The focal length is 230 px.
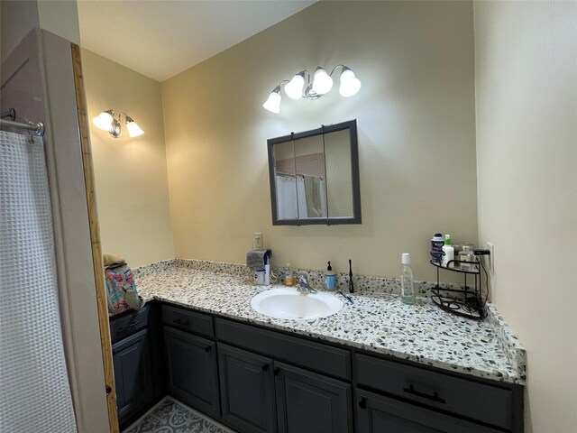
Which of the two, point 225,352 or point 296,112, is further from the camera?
point 296,112

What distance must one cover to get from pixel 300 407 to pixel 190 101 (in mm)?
2371

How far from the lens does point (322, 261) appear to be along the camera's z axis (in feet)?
5.23

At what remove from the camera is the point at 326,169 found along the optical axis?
152 cm

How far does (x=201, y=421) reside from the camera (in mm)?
1524

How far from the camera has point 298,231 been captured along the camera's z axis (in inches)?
65.7

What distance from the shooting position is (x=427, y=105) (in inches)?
48.9

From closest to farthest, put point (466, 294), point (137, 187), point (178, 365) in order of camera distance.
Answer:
1. point (466, 294)
2. point (178, 365)
3. point (137, 187)

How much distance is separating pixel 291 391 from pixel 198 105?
219cm

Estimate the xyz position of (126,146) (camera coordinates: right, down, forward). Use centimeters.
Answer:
(-138, -59, 198)

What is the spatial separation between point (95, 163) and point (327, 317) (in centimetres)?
200

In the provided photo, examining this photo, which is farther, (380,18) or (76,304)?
(380,18)

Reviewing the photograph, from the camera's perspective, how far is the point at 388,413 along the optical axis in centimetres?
91

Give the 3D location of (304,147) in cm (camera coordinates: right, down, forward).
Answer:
(11, -47, 158)

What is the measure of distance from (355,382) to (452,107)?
4.55 feet

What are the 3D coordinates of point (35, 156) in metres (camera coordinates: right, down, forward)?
(-0.83, -0.20, 0.76)

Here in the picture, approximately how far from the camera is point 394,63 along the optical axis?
1.31 meters

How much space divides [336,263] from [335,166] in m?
0.64

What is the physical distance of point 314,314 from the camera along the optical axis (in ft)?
4.71

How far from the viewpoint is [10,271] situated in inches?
27.6

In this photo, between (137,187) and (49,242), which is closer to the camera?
(49,242)

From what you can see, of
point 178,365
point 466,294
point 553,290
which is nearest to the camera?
point 553,290

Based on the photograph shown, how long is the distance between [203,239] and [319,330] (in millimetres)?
1459
